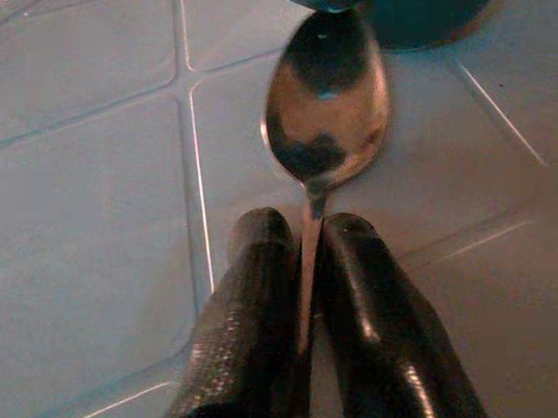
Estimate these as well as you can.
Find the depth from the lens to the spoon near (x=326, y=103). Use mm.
120 millimetres
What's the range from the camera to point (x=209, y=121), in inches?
5.3 inches
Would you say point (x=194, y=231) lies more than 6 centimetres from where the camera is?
Yes
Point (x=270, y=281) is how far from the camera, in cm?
6.7 centimetres
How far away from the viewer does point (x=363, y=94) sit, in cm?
12.0 centimetres
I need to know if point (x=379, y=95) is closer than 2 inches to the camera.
No
